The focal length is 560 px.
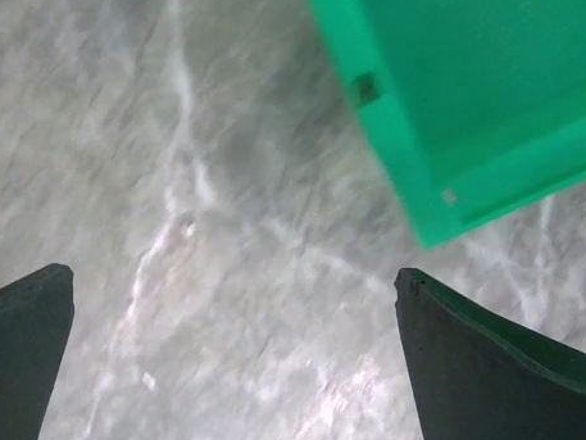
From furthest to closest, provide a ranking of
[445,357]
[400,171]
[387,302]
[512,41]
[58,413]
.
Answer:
1. [58,413]
2. [387,302]
3. [512,41]
4. [400,171]
5. [445,357]

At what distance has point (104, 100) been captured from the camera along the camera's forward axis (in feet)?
0.72

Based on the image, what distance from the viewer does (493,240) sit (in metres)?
0.22

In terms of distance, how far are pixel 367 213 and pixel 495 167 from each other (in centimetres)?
6.1

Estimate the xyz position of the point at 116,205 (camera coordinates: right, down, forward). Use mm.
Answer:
(-75, -6, 229)

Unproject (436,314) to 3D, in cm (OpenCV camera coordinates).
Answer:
(2.9, 1.9, 11.6)

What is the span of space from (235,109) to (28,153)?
9.2 centimetres

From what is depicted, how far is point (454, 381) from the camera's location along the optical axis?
107mm

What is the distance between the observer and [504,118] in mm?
206

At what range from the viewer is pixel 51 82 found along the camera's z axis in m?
0.22

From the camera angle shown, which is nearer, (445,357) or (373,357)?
(445,357)

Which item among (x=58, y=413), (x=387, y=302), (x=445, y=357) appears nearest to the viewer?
(x=445, y=357)

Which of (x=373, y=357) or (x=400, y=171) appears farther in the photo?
(x=373, y=357)

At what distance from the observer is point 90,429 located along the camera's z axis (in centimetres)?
25.1

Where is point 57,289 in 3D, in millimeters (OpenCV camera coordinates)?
(-58, 17, 132)

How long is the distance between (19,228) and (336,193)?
138 mm

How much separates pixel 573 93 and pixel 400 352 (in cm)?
11.5

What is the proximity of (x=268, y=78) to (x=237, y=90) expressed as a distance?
0.01 m

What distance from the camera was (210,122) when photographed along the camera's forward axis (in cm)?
21.9

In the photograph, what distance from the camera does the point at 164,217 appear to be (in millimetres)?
228

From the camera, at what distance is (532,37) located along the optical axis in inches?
7.88

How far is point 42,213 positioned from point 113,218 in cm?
3.2

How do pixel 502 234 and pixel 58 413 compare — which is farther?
pixel 58 413
